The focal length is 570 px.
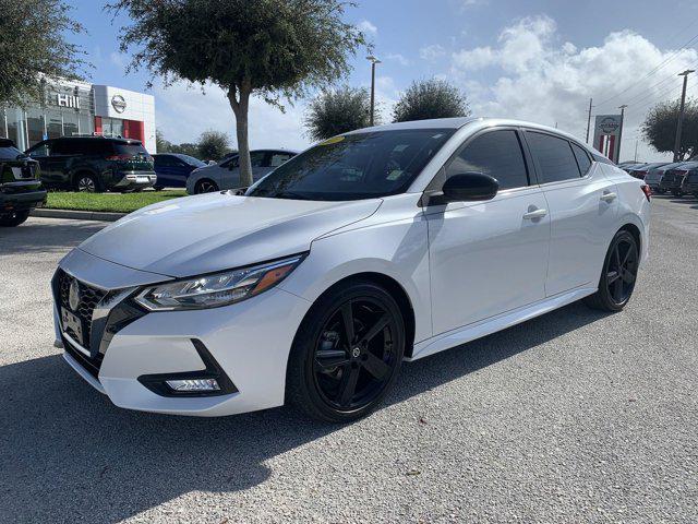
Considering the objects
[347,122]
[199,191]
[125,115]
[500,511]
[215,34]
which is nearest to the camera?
[500,511]

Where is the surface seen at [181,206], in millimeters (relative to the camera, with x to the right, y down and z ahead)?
(-1088, -358, 3688)

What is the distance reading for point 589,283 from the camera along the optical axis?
4.57 meters

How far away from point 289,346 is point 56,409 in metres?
1.49

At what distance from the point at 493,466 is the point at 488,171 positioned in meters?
1.92

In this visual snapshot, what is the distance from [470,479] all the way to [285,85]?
10804 mm

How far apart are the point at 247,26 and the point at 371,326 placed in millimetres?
9350

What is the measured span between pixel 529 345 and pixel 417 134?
176 cm

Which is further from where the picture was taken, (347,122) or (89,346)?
(347,122)

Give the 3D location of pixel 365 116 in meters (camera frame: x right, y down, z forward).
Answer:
(0.99, -8.49, 33.09)

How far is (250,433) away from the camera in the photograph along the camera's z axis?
9.50 ft

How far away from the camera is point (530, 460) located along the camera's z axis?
8.70ft

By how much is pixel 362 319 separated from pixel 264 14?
30.2ft

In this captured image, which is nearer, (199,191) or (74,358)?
(74,358)

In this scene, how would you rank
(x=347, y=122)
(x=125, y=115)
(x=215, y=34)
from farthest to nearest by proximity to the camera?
(x=125, y=115) > (x=347, y=122) > (x=215, y=34)

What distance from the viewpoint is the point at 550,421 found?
9.95 ft

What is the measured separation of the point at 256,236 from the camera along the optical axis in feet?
9.02

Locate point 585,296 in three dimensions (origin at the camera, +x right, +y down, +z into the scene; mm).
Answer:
(1899, 276, 4562)

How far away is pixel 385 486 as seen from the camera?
245cm

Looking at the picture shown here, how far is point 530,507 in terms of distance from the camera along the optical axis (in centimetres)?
230

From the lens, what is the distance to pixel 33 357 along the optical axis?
12.7ft

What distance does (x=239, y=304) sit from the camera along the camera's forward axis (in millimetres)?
2500

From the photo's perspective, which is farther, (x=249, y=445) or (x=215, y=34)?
(x=215, y=34)
